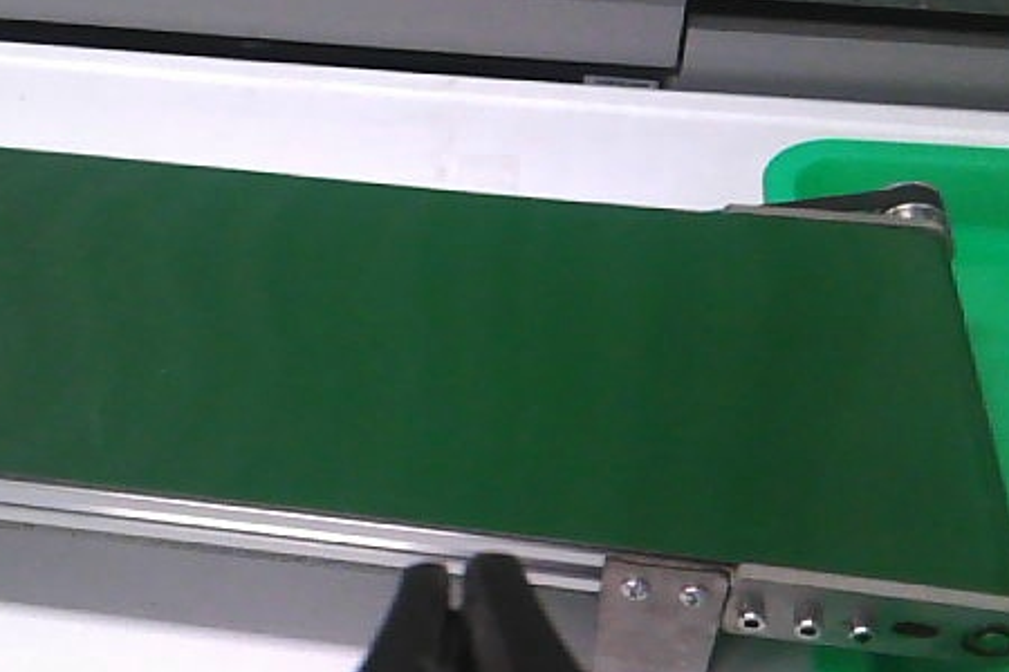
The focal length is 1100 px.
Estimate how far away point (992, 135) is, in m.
0.537
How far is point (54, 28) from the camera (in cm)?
59.6
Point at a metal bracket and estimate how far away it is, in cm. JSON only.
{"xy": [658, 610], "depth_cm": 30.2}
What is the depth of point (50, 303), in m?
0.360
